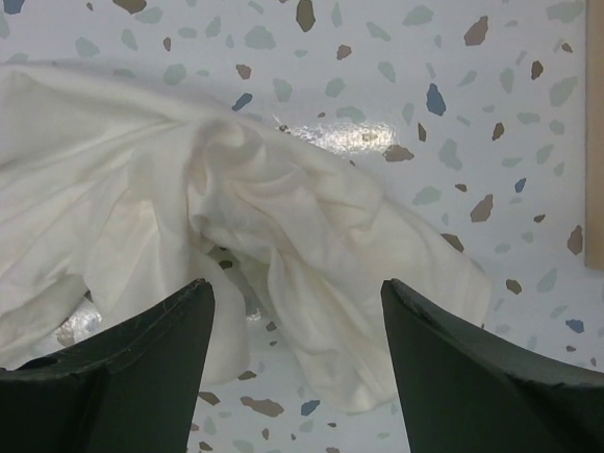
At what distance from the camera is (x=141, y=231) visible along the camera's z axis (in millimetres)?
203

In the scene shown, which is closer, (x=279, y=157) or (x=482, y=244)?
(x=279, y=157)

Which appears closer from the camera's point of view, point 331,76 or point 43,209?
point 43,209

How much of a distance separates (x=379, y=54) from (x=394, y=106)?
0.035 metres

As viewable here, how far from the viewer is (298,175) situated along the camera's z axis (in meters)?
0.218

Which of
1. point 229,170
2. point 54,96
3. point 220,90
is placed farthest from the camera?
point 220,90

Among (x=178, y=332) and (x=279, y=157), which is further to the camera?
(x=279, y=157)

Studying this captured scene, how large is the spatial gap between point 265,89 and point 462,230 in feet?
0.546

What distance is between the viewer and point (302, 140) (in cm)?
24.8

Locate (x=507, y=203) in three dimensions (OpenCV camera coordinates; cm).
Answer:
(14.4, -1.6, 28.7)

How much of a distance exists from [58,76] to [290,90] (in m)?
0.133

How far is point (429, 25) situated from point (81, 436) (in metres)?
0.295

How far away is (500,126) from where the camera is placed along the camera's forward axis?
28.3 centimetres

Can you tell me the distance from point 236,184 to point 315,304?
0.282ft

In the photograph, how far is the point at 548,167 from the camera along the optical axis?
287 mm

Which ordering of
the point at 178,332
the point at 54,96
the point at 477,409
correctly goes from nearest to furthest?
1. the point at 477,409
2. the point at 178,332
3. the point at 54,96

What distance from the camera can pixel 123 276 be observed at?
204 mm

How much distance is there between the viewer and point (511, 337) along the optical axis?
0.295 meters

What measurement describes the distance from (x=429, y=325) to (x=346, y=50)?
0.224 m

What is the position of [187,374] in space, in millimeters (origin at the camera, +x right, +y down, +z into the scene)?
(-32, 42, 114)

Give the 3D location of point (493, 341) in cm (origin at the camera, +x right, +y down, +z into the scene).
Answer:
(4.2, 2.5, 8.9)

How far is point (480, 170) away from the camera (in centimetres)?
28.4

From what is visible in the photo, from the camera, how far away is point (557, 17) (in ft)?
0.918
